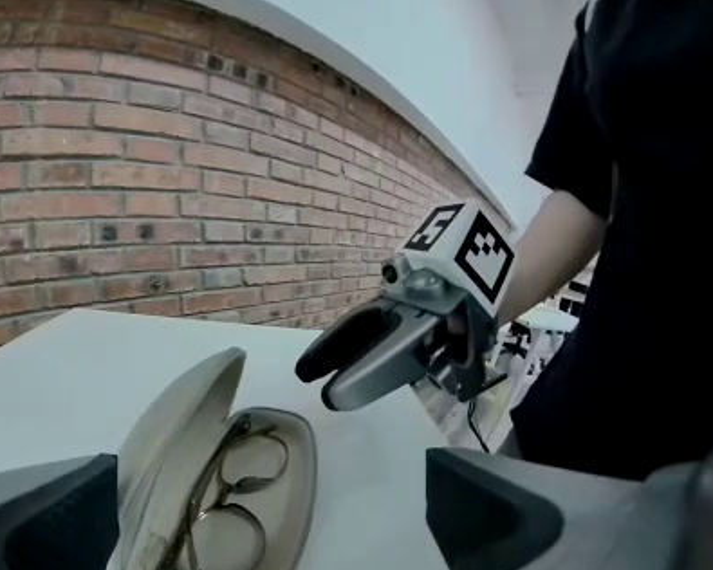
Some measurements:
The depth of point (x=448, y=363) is 9.1 in.
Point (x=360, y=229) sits 42.5 in from the camera.
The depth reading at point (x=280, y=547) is 4.5 in.
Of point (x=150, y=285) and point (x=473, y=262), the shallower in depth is point (x=473, y=262).
